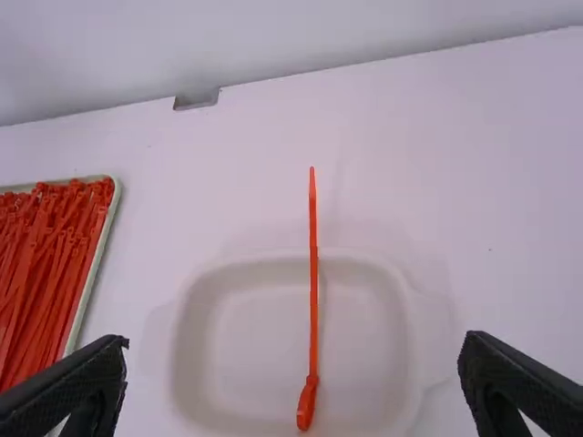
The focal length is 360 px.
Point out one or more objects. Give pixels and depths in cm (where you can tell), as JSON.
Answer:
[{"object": "looped cable tie", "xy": [311, 274]}, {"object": "dish", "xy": [238, 350], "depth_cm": 30.9}]

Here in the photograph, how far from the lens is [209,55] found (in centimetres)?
46.6

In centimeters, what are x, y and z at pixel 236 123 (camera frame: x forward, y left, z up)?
(44.6, 7.0, 12.4)

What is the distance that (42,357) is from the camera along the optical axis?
13.25 inches

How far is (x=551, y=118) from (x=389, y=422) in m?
0.327

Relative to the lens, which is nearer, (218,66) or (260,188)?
(260,188)

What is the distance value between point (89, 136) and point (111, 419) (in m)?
0.504

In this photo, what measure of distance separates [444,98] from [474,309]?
23.4 cm

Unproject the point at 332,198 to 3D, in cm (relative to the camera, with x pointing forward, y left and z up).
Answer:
(36.4, -4.0, 2.5)

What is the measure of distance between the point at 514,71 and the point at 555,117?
0.076m

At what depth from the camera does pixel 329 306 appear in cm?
30.9

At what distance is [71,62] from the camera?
479 mm

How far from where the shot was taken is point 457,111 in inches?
15.00

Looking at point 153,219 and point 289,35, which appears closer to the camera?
point 153,219

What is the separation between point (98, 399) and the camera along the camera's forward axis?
83 mm

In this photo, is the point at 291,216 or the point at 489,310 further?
the point at 291,216

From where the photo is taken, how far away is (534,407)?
0.067m

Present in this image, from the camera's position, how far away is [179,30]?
1.435 ft
